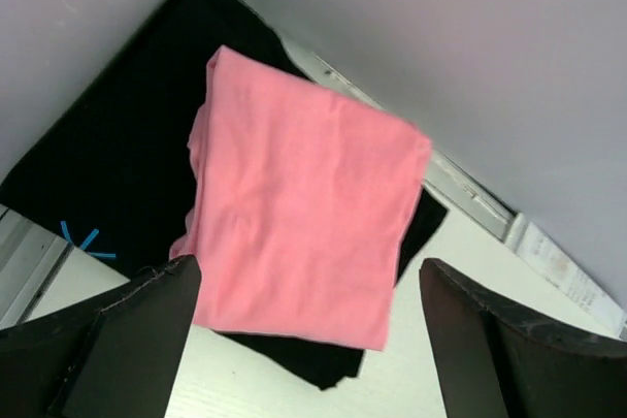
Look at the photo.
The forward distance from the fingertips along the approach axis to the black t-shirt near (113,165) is 11.9 centimeters.
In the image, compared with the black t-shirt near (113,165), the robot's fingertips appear lower.
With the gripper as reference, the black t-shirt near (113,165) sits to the left.
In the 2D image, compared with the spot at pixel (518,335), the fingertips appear higher.
